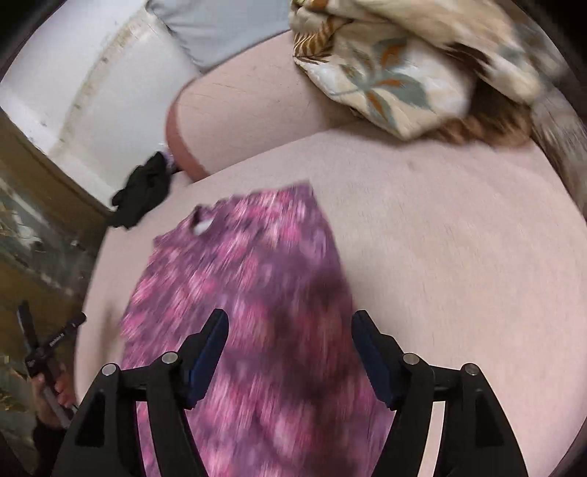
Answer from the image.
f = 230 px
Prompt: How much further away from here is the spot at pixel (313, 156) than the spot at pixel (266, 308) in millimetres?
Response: Approximately 115 mm.

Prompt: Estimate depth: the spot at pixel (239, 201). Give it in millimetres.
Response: Approximately 307 mm.

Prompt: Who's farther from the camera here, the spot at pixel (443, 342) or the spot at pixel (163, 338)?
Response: The spot at pixel (163, 338).

